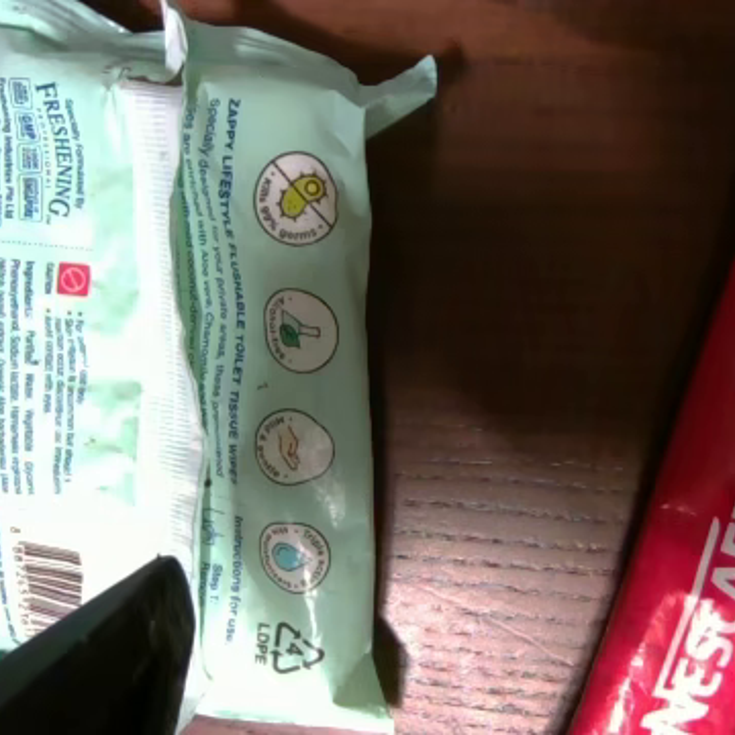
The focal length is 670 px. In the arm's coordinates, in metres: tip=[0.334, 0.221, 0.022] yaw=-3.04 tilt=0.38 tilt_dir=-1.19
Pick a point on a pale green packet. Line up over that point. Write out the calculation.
Pale green packet: pixel (280, 111)
Spot straight below the gripper: (471, 536)
Error right in the image ≈ -0.024 m
Error up in the image ≈ 0.071 m
Image right, in the arm's axes = (cos(yaw), sin(yaw)) = (cos(-3.04), sin(-3.04)) = (-0.995, -0.101)
Image up, in the arm's axes = (-sin(yaw), cos(yaw)) = (0.101, -0.995)
Move = error right × image right + error up × image up = -0.024 × (-0.995, -0.101) + 0.071 × (0.101, -0.995) = (0.031, -0.068) m
Target = tip + move = (0.334, 0.221) + (0.031, -0.068) = (0.365, 0.153) m
Distance to move = √(0.031² + (-0.068)²) = 0.075 m
Lined up to begin with (within 0.02 m)? 0.075 ≥ 0.02, so no
